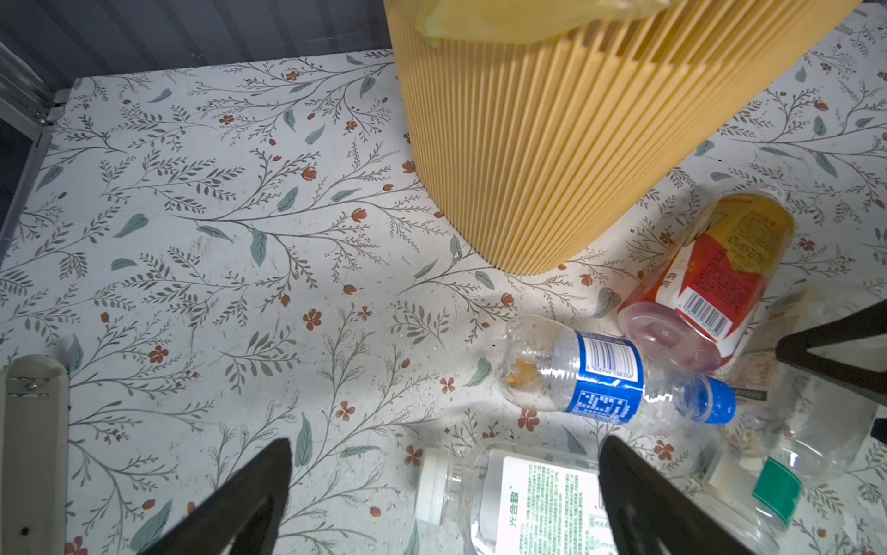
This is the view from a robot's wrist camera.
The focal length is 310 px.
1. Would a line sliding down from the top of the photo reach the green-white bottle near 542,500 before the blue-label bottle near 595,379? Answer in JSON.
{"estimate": "no"}
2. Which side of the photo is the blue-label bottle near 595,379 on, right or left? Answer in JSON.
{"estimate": "right"}
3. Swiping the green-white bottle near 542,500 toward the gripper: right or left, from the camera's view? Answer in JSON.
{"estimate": "left"}
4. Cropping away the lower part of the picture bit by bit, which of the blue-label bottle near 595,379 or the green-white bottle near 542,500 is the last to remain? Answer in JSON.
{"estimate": "the blue-label bottle"}
